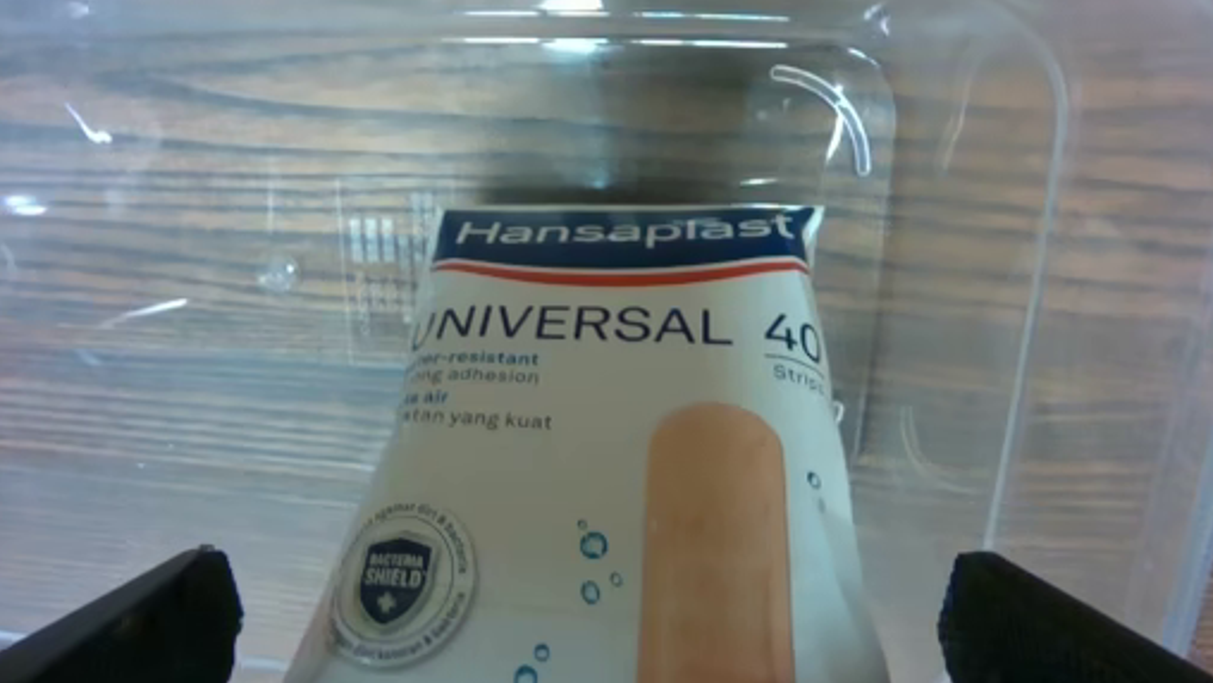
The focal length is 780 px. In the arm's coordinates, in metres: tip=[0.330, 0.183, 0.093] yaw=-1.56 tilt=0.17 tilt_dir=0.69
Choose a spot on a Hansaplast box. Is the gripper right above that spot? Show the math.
Hansaplast box: at (610, 435)
Going straight down, the gripper lands at: (580, 575)
Gap right in the image ≈ 0.002 m
Gap up in the image ≈ 0.011 m
Image right, in the arm's axes = (cos(yaw), sin(yaw)) = (cos(-1.56), sin(-1.56)) = (0.011, -1.000)
Image up, in the arm's axes = (-sin(yaw), cos(yaw)) = (1.000, 0.011)
Move = gap right × image right + gap up × image up = 0.002 × (0.011, -1.000) + 0.011 × (1.000, 0.011) = (0.011, -0.002) m
Target = tip + move = (0.330, 0.183) + (0.011, -0.002) = (0.341, 0.181) m
Distance to move = √(0.011² + (-0.002)²) = 0.011 m
Lined up (within 0.02 m)? 0.011 < 0.02, so yes
